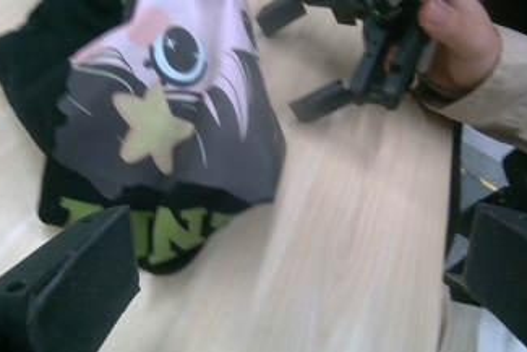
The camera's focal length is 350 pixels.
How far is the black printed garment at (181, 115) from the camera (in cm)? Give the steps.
Real size ~ 9.6 cm
Edges: (46, 153), (265, 92)
Size in pixels = sqrt((265 - 46)**2 + (153 - 92)**2) = 227 px
Depth = focal length * real size / size in pixels = 350 * 9.6 / 227 = 14.8 cm
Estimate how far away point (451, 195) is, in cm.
30.5
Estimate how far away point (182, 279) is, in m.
0.18
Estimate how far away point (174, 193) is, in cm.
14.2
